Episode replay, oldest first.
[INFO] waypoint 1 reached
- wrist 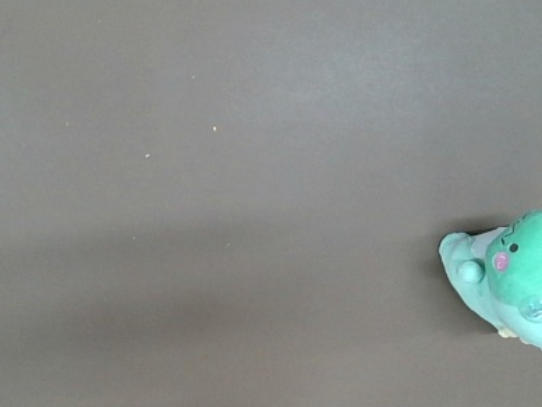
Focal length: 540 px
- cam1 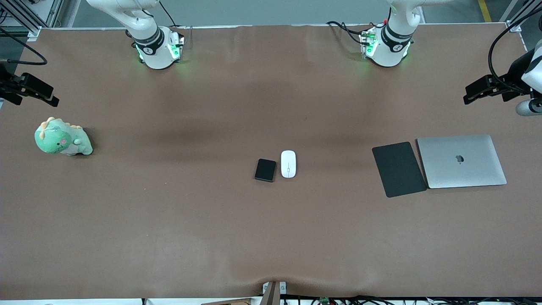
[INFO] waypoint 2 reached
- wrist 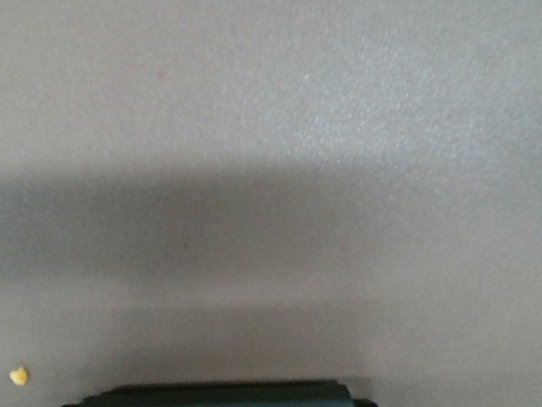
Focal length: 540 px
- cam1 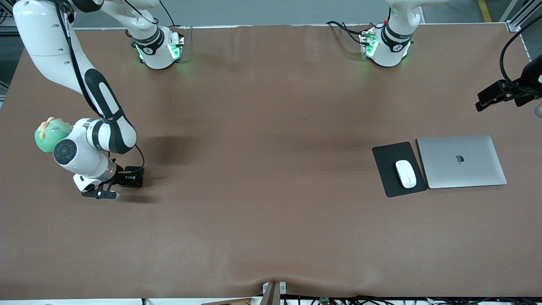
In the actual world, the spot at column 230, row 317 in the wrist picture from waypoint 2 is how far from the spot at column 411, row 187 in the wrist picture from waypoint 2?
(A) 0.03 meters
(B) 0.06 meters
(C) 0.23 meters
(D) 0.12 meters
B
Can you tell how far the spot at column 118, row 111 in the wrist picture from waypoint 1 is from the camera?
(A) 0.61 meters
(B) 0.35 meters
A
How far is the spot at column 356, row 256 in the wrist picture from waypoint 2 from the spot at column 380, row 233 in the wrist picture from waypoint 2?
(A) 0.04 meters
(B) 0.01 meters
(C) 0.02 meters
B
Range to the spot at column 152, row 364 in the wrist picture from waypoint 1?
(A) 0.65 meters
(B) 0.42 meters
A
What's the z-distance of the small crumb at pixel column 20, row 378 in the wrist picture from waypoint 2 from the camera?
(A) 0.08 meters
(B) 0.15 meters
B
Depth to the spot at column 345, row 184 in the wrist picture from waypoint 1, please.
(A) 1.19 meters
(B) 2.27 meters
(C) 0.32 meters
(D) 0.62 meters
D
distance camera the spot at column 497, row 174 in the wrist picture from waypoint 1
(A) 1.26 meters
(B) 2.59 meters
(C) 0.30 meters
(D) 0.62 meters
D
